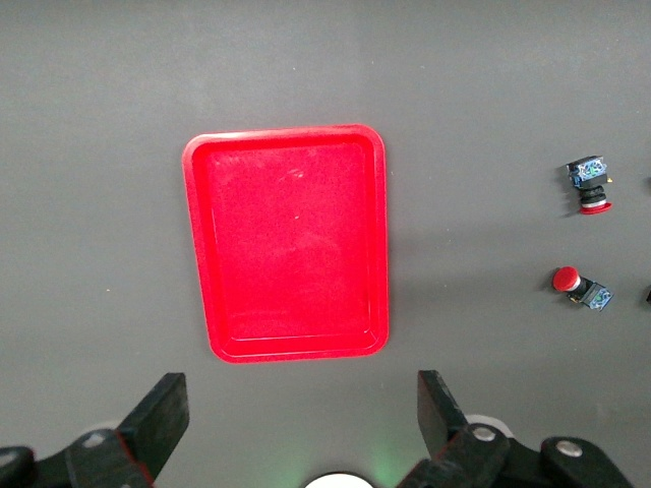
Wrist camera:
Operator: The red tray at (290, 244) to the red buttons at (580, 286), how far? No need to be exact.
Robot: Around 426 millimetres.
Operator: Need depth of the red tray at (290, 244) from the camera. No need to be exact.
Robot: Around 572 millimetres.
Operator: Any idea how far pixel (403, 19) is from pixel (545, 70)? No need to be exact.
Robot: Around 201 millimetres.
